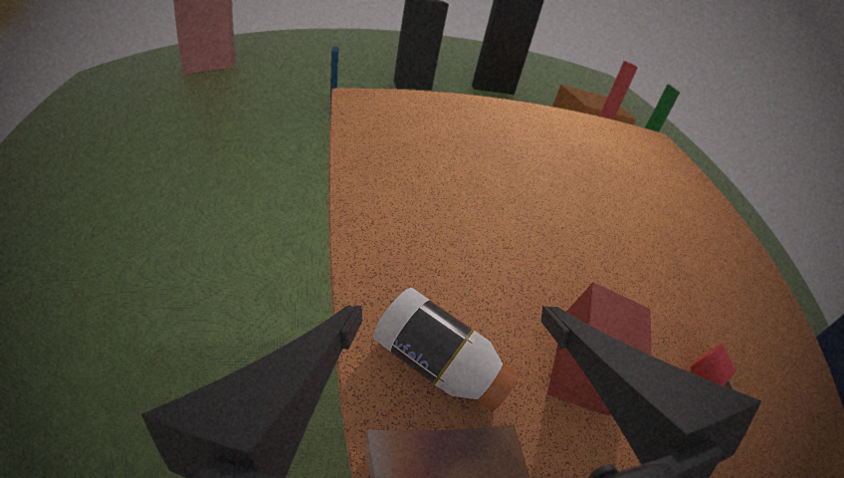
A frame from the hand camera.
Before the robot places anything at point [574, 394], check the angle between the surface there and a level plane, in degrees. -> 90
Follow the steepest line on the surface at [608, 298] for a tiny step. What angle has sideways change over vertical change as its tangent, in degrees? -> 90
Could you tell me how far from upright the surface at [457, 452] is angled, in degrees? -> 43
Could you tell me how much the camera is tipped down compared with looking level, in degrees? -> 47
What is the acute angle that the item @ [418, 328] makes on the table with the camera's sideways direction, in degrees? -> 36
